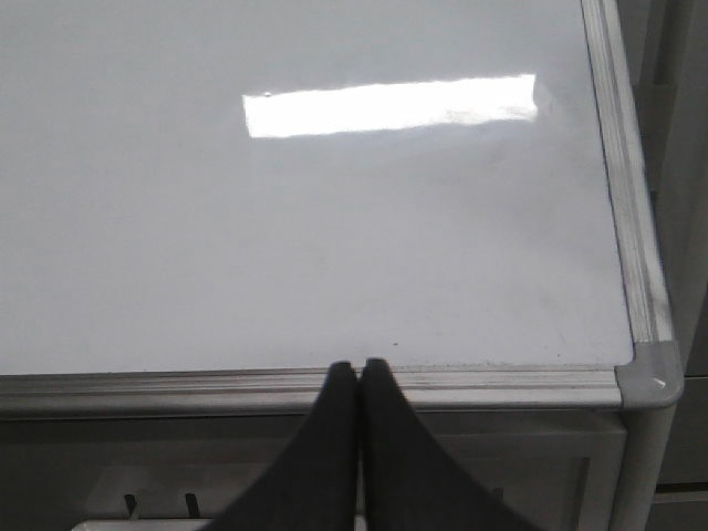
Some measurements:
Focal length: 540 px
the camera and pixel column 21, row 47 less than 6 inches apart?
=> No.
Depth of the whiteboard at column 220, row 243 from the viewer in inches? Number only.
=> 11.4
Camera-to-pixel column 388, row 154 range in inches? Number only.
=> 12.0
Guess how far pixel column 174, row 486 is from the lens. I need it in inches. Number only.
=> 14.0
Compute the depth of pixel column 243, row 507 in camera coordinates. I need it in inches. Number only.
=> 2.6
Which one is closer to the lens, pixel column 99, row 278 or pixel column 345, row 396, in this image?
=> pixel column 345, row 396
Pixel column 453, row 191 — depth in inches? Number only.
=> 11.7
